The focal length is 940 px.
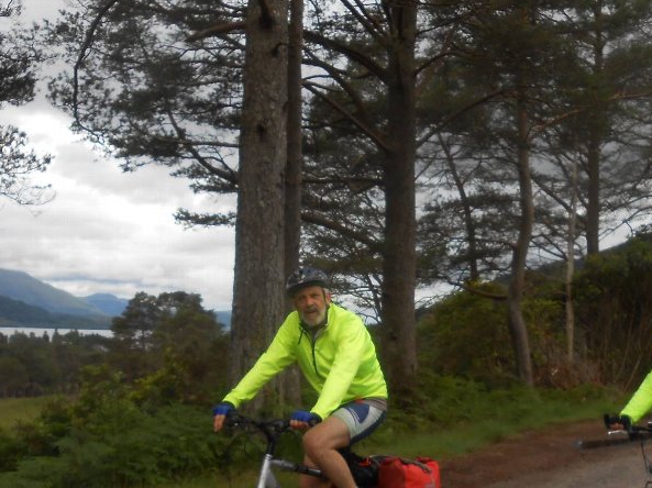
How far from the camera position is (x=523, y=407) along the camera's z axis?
55.0 ft

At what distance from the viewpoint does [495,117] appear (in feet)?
63.1

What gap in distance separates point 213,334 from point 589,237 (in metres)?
16.8

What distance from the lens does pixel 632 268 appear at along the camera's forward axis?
23.9 meters

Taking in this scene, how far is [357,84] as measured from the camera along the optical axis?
62.1 feet

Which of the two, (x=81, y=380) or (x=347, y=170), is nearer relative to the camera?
(x=81, y=380)

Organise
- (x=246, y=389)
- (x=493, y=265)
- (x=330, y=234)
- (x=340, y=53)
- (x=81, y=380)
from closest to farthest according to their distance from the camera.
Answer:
(x=246, y=389)
(x=81, y=380)
(x=340, y=53)
(x=330, y=234)
(x=493, y=265)

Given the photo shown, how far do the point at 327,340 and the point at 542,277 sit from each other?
2086 centimetres

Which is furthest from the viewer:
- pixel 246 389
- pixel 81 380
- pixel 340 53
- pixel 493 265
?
pixel 493 265

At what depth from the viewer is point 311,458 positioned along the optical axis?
16.9 ft

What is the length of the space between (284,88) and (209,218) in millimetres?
9592

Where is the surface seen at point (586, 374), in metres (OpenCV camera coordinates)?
(5.95, 3.00, 21.80)

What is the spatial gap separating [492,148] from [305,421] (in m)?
16.8

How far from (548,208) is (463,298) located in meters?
10.4

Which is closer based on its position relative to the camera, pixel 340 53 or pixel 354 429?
pixel 354 429

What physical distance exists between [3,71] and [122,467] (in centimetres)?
545

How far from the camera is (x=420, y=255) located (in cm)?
2409

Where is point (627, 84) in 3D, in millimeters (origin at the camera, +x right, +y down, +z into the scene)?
(5138, -2709, 16764)

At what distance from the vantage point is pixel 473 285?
22.0 m

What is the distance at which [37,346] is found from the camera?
61.7ft

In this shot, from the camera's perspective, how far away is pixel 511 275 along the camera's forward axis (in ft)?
68.7

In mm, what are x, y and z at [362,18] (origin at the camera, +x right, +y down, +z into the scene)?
(533, -3394, 14627)

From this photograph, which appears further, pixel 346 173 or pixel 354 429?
pixel 346 173
